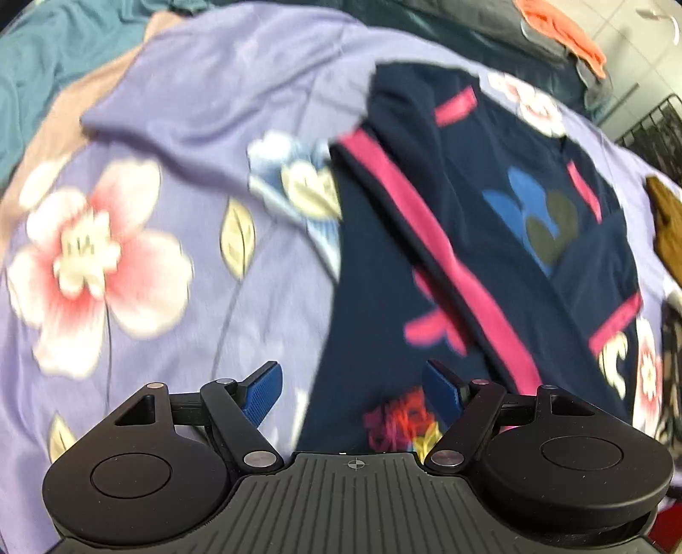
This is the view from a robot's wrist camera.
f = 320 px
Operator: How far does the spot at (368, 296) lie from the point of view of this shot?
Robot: approx. 8.1 inches
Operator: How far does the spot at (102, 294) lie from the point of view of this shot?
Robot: approx. 6.2 inches
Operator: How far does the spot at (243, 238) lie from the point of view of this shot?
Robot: approx. 7.9 inches
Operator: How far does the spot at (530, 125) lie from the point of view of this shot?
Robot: approx. 13.4 inches
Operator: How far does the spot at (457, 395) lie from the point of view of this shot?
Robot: approx. 4.1 inches
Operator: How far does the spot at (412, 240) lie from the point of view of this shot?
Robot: approx. 8.5 inches
